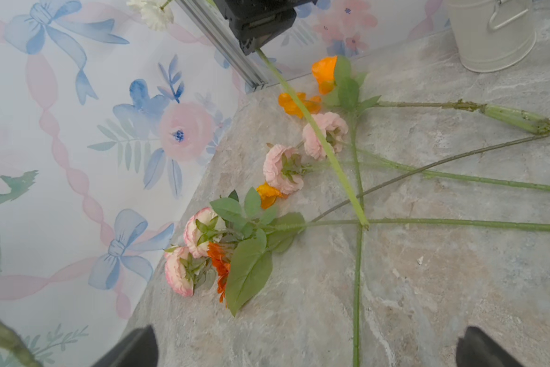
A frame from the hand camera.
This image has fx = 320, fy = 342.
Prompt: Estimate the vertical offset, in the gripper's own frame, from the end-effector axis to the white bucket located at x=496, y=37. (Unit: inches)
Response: 1.7 up

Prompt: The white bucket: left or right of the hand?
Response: right

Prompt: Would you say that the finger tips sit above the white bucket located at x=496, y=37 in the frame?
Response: no

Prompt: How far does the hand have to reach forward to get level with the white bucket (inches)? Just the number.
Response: 13.7

